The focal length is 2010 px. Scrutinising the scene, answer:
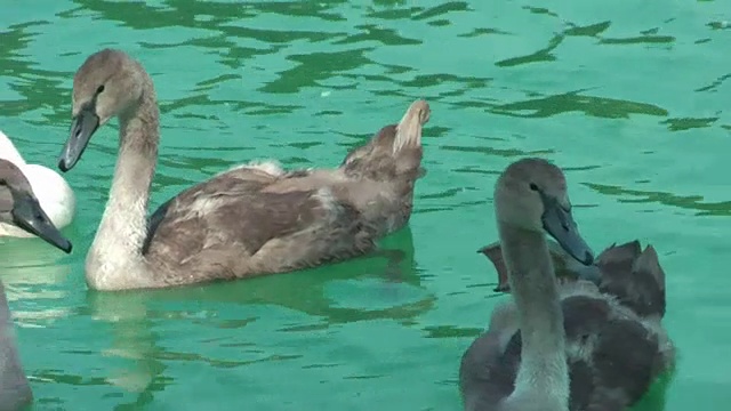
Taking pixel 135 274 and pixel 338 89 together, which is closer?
pixel 135 274

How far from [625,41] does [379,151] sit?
9.96 ft

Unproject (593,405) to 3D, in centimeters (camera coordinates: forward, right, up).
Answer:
(824, 93, -82)

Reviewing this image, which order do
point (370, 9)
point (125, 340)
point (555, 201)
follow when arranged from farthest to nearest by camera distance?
point (370, 9)
point (125, 340)
point (555, 201)

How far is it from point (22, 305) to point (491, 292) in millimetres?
2314

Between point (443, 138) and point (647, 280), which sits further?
point (443, 138)

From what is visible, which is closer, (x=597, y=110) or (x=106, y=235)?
(x=106, y=235)

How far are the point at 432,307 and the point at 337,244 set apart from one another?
2.97ft

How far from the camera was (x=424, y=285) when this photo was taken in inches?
395

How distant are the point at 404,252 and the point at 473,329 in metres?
1.18

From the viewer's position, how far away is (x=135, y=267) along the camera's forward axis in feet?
33.3

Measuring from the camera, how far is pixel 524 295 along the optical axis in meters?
8.04

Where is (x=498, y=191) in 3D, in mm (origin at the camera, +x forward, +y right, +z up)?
(8039, 531, 57)

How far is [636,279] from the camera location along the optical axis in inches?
351

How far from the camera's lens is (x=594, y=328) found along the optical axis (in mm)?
8477

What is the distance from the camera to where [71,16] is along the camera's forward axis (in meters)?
14.2

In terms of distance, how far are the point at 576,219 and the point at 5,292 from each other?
3.12m

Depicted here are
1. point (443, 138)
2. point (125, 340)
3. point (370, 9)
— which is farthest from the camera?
point (370, 9)

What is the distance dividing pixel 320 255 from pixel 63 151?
1.45m

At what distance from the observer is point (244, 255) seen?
10242mm

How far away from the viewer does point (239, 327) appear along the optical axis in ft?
31.4

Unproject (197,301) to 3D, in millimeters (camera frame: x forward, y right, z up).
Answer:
(9969, -834, -478)

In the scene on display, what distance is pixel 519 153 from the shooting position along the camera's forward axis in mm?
11438
